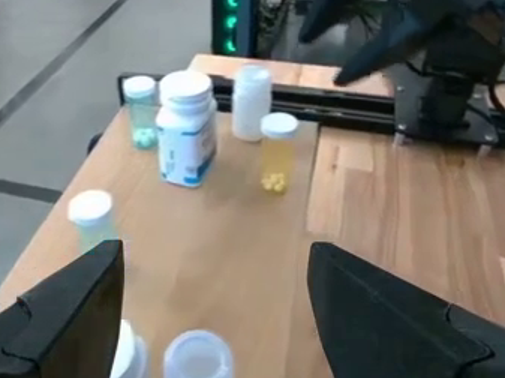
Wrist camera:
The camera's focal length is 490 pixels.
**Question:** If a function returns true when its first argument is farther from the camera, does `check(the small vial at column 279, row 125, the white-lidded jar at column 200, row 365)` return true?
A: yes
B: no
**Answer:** A

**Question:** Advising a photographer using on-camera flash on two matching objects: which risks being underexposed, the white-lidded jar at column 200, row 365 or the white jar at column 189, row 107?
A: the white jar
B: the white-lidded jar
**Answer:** A

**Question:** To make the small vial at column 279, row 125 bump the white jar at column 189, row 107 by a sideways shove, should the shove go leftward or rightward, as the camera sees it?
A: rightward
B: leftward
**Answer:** B

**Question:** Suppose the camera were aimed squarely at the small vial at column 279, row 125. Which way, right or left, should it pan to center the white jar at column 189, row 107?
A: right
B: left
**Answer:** B

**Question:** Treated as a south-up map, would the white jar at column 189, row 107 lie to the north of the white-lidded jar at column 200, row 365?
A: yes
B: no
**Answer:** B

